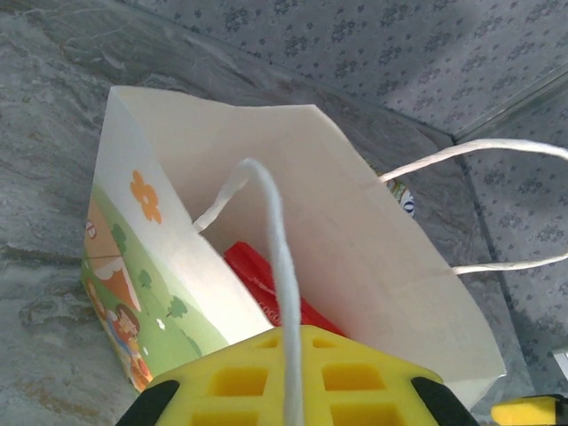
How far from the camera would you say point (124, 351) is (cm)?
roughly 30.1 centimeters
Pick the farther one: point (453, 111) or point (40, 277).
point (453, 111)
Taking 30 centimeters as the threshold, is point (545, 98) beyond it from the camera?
yes
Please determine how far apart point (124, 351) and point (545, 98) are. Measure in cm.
roughly 92.7 centimeters
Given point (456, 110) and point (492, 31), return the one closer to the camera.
point (492, 31)
